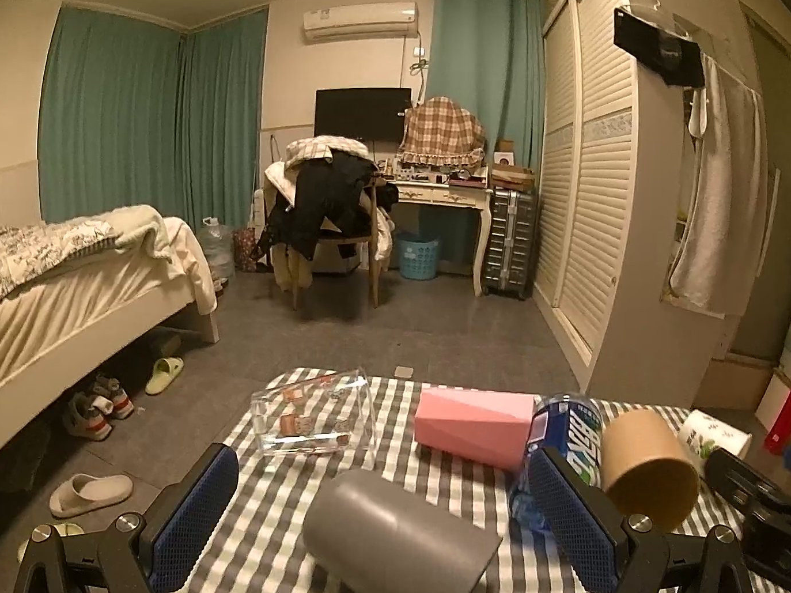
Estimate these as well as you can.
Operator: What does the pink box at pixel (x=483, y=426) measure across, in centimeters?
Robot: 5.6
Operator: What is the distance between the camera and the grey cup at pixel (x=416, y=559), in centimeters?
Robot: 14.8
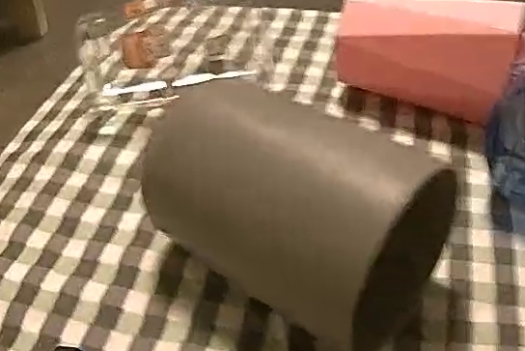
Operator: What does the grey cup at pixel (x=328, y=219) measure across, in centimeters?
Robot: 6.3
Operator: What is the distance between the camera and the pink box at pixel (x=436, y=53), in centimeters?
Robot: 28.5
